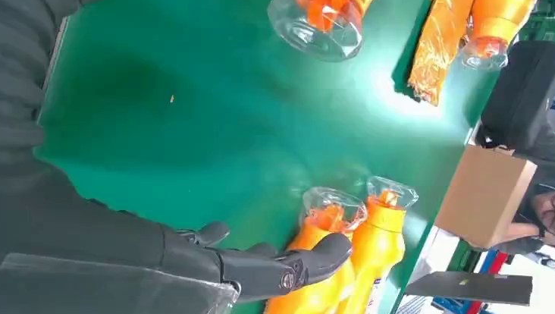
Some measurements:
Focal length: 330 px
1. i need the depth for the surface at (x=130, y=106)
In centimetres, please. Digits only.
16.9
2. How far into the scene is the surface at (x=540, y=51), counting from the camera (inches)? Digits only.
29.6
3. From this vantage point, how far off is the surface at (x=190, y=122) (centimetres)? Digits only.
20.0
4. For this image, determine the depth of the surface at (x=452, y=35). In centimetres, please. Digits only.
45.2
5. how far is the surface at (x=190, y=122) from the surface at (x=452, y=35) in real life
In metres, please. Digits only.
0.411
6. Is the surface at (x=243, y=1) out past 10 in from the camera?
no
